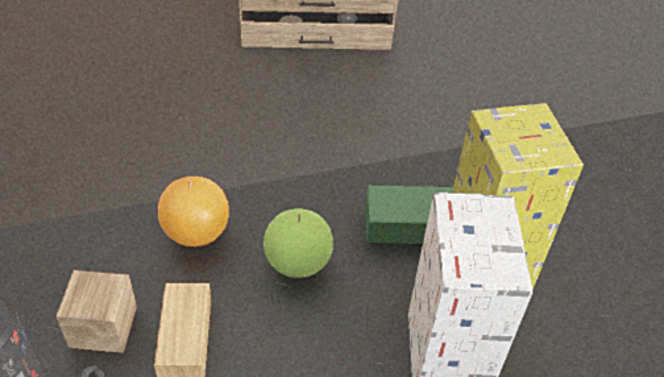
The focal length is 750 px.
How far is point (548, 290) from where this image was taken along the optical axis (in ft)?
2.450

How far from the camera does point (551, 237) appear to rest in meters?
0.660

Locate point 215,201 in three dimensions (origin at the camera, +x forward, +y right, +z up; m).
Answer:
(0.733, -0.115, -0.012)

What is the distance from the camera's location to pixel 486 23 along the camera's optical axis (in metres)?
2.776

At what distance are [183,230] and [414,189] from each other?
0.243 metres

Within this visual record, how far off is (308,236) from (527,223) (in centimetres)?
19.5

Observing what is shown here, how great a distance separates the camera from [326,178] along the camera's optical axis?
84.5 cm

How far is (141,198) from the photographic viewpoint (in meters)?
2.086

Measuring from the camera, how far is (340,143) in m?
2.287

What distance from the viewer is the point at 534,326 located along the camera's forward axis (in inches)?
28.17

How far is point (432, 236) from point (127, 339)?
0.983ft

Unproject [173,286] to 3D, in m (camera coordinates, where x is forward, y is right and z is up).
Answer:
(0.692, -0.150, -0.092)

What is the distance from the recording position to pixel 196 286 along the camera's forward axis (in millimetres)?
693

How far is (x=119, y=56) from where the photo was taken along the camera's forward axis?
256.3 centimetres

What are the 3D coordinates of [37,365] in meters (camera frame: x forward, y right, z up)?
(0.596, -0.245, -0.147)
